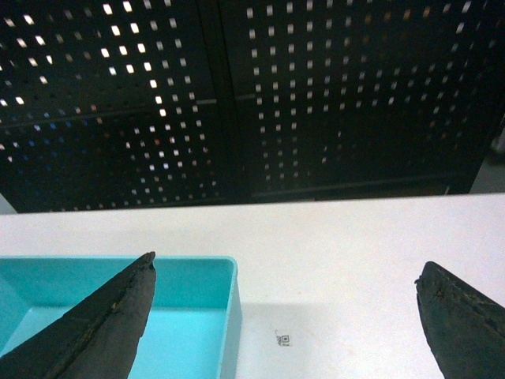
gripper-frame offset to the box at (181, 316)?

4.4 in left; 10.4 in down; 7.6 in forward

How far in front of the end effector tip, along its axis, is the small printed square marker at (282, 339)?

6.2 in

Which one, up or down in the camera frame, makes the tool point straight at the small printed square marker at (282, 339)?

down

